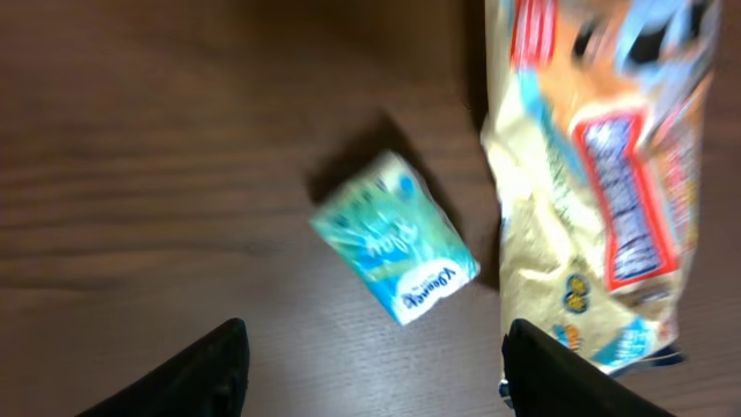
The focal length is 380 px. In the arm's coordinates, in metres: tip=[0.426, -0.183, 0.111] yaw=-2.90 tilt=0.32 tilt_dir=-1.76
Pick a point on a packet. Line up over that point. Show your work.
Packet: at (382, 224)
Going straight down, the gripper lands at: (347, 253)
Gap right in the image ≈ 0.016 m
Gap up in the image ≈ 0.014 m
Image right, in the arm's axes = (cos(yaw), sin(yaw)) = (cos(-2.90), sin(-2.90)) = (-0.971, -0.239)
Image up, in the arm's axes = (-sin(yaw), cos(yaw)) = (0.239, -0.971)
Move = gap right × image right + gap up × image up = 0.016 × (-0.971, -0.239) + 0.014 × (0.239, -0.971) = (-0.012, -0.017) m
Target = tip + move = (0.426, -0.183) + (-0.012, -0.017) = (0.414, -0.200) m
Distance to move = √((-0.012)² + (-0.017)²) = 0.021 m
Lined up already (within 0.02 m)? 0.021 ≥ 0.02, so no
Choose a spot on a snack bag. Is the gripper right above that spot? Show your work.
Snack bag: at (598, 63)
Going straight down, the gripper lands at: (347, 253)
Gap right in the image ≈ 0.103 m
Gap up in the image ≈ 0.084 m
Image right, in the arm's axes = (cos(yaw), sin(yaw)) = (cos(-2.90), sin(-2.90)) = (-0.971, -0.239)
Image up, in the arm's axes = (-sin(yaw), cos(yaw)) = (0.239, -0.971)
Move = gap right × image right + gap up × image up = 0.103 × (-0.971, -0.239) + 0.084 × (0.239, -0.971) = (-0.080, -0.106) m
Target = tip + move = (0.426, -0.183) + (-0.080, -0.106) = (0.346, -0.289) m
Distance to move = √((-0.080)² + (-0.106)²) = 0.133 m
Lined up (within 0.02 m)? 0.133 ≥ 0.02, so no
